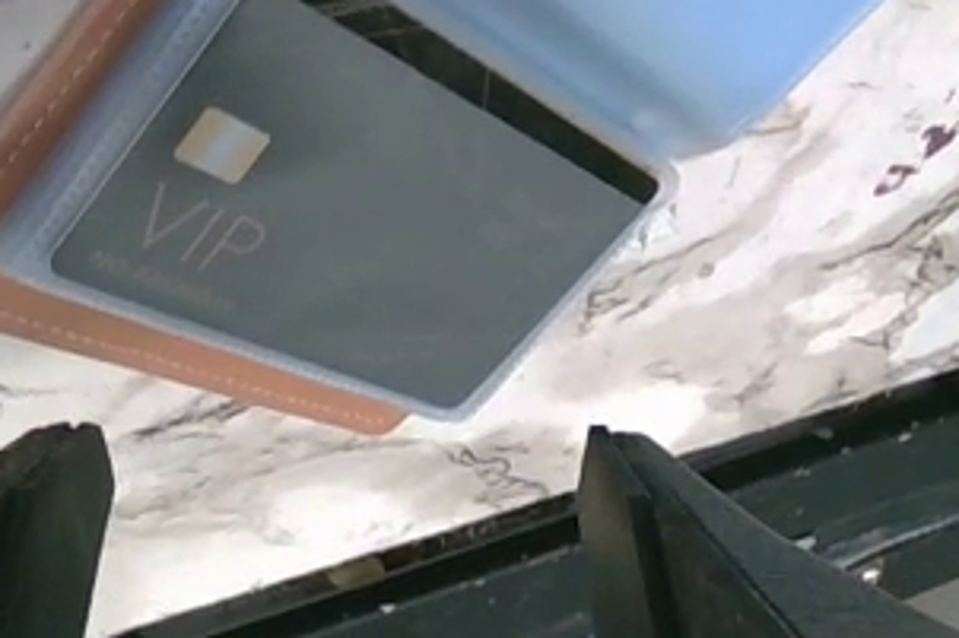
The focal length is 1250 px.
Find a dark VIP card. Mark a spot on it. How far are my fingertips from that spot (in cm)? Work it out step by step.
Where the fingertips would meet: at (338, 459), depth ≈ 14.9 cm
Dark VIP card: at (344, 198), depth ≈ 17.6 cm
Ahead = object depth - fingertip depth = 17.6 - 14.9 = 2.7 cm
Right of the fingertips ≈ 0.0 cm
Down from the fingertips ≈ -3.3 cm
Straight-line distance = sqrt(ahead^2 + right^2 + down^2) = sqrt(2.7^2 + 0.0^2 + (-3.3)^2) = 4.3 cm
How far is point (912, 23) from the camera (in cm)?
22.3
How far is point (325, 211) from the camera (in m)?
0.176
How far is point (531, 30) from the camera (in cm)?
17.0
